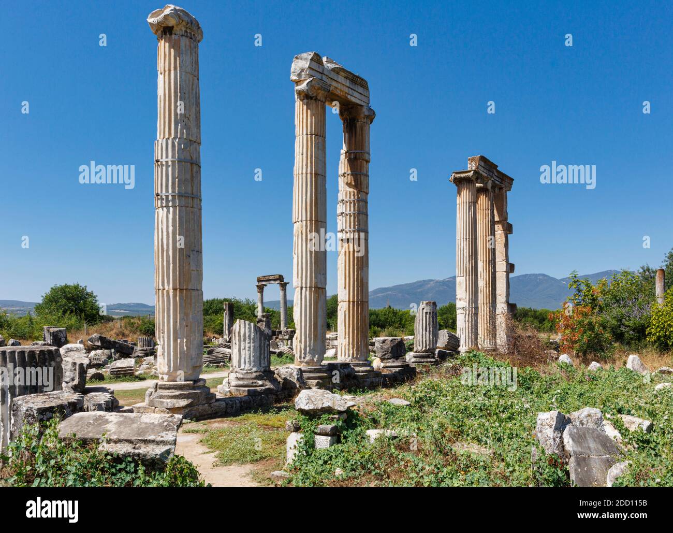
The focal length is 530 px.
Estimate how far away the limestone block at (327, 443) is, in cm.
768.0
